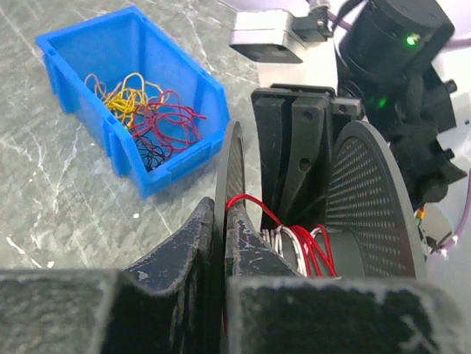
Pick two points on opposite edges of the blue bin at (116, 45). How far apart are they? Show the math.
Physical size ≈ 25.4 cm
Opposite edges: (79, 23), (199, 166)
Size in pixels = sqrt((199 - 79)^2 + (166 - 23)^2) = 187 px
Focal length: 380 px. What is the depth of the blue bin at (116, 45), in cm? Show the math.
Depth = focal length * physical size / size in pixels = 380 * 25.4 / 187 = 51.6 cm
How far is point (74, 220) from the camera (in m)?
0.468
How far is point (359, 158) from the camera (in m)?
0.179
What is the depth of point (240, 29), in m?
0.239
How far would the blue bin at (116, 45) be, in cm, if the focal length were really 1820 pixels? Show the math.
Depth = focal length * physical size / size in pixels = 1820 * 25.4 / 187 = 247.2 cm
